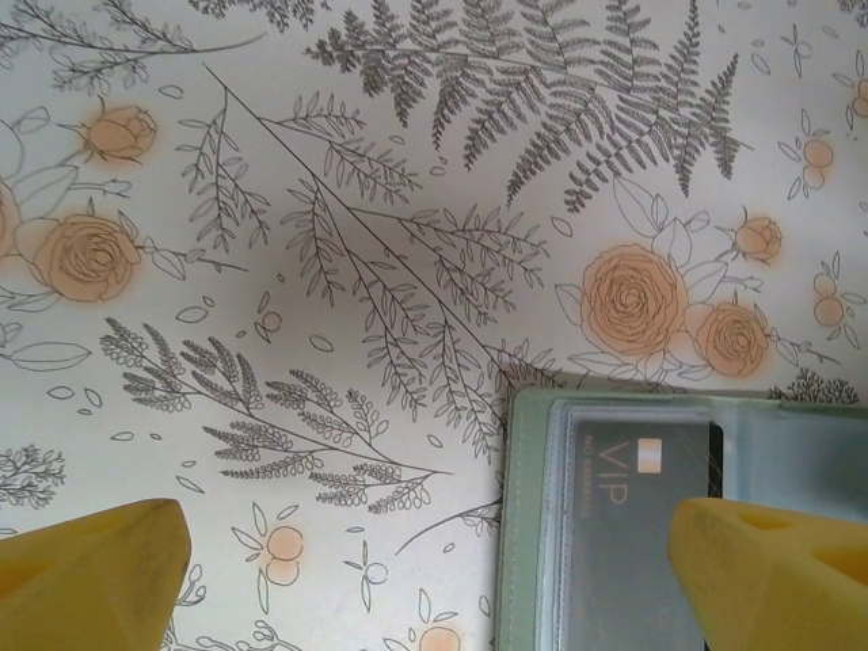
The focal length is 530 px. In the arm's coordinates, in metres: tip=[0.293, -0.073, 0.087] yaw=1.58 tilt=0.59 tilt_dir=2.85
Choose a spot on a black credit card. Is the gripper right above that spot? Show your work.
Black credit card: at (638, 468)
Going straight down, the gripper lands at: (400, 461)
Error right in the picture ≈ 0.078 m
Error up in the picture ≈ -0.004 m
Picture right, in the arm's axes = (cos(yaw), sin(yaw)) = (cos(1.58), sin(1.58)) = (-0.009, 1.000)
Picture up, in the arm's axes = (-sin(yaw), cos(yaw)) = (-1.000, -0.009)
Move = error right * picture right + error up * picture up = 0.078 * (-0.009, 1.000) + (-0.004) * (-1.000, -0.009) = (0.003, 0.078) m
Goal = tip + move = (0.293, -0.073) + (0.003, 0.078) = (0.296, 0.005) m
Length of the move = sqrt(0.003^2 + 0.078^2) = 0.078 m
Lined up (within 0.02 m)? 0.078 >= 0.02, so no
